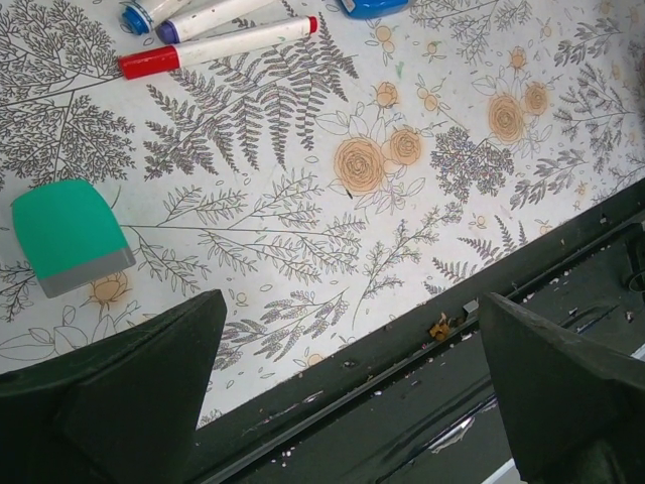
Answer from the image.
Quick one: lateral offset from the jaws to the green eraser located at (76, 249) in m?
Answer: left by 0.137
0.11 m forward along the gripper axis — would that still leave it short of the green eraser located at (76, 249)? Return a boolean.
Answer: False
